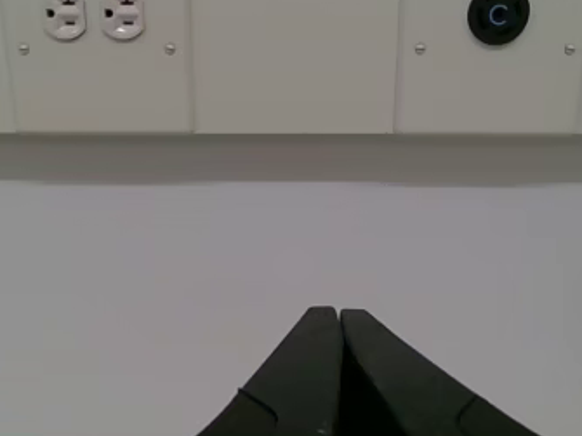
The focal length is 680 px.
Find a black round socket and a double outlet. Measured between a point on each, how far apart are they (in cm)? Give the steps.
Black round socket: at (499, 9), depth ~ 37.9 cm
Double outlet: at (63, 6), depth ~ 37.9 cm
Offset in the image plane ~ 24.6 cm
Depth offset = 37.9 - 37.9 = 0.0 cm
Total distance = sqrt(offset in the image plane**2 + depth offset**2) = sqrt(24.6**2 + 0.0**2) = 24.6 cm
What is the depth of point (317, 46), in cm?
38.7
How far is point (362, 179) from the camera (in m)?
0.447
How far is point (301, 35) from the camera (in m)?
0.386
